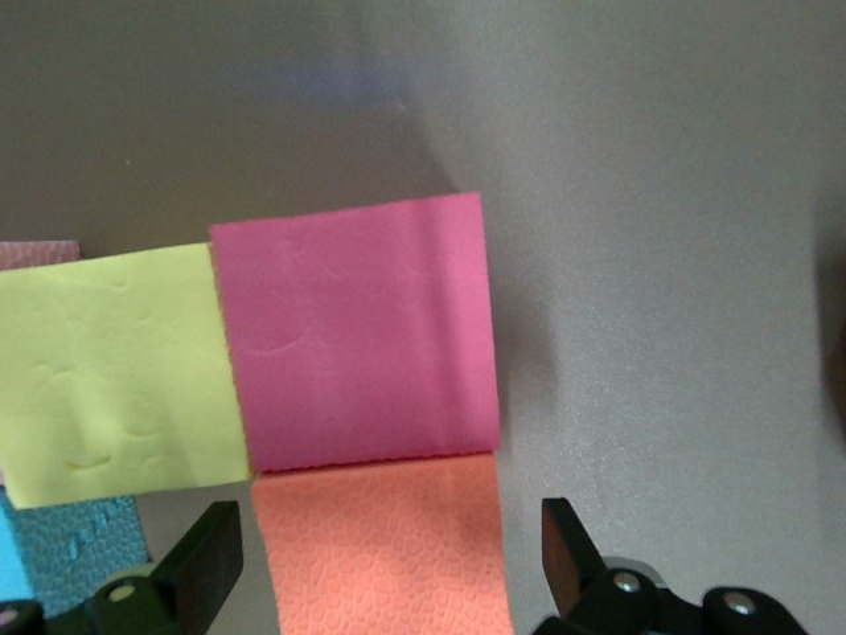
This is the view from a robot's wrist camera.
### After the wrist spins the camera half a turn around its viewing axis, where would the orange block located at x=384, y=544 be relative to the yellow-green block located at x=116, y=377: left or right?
left

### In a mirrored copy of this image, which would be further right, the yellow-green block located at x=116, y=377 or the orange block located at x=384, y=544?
the yellow-green block

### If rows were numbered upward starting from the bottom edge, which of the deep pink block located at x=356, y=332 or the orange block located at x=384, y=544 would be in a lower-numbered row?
the orange block

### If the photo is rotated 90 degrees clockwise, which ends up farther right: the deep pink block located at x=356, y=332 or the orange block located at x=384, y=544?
the deep pink block

